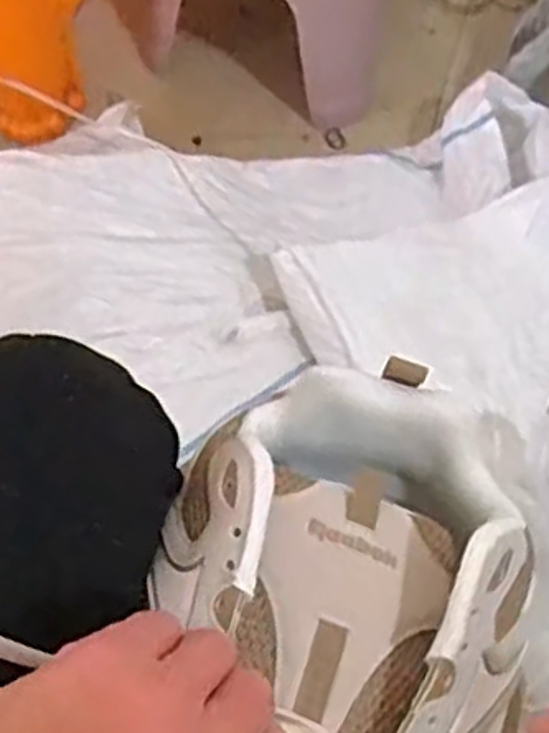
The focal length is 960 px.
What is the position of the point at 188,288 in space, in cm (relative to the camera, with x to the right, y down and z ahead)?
(-6.8, -5.9, 75.7)

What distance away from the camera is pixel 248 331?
749 mm

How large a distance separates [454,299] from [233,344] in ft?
0.567

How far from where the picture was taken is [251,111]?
0.928 m

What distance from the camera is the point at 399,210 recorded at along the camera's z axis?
889 millimetres

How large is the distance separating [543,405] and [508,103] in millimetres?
281

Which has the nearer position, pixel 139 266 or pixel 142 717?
pixel 142 717

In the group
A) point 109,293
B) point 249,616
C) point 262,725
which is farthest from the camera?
point 109,293

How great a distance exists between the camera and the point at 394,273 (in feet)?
2.492

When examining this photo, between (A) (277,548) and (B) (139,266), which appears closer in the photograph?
(A) (277,548)

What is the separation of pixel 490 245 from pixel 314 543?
536mm

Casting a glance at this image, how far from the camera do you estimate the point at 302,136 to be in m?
0.923

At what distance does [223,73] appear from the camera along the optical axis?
3.048ft

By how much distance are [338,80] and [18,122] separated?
0.301 meters

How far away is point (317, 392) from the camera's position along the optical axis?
0.380 meters

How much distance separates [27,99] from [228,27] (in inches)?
7.82

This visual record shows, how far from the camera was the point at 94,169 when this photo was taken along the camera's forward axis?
0.779m

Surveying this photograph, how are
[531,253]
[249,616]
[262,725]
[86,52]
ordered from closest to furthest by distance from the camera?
1. [262,725]
2. [249,616]
3. [531,253]
4. [86,52]

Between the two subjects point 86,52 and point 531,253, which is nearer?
point 531,253

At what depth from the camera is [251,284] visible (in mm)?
789

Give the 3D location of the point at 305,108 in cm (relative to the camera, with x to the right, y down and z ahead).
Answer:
(2.7, -23.1, 91.1)

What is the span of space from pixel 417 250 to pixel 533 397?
0.143 m

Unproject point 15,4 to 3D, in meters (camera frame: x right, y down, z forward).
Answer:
(-0.226, -0.310, 0.865)
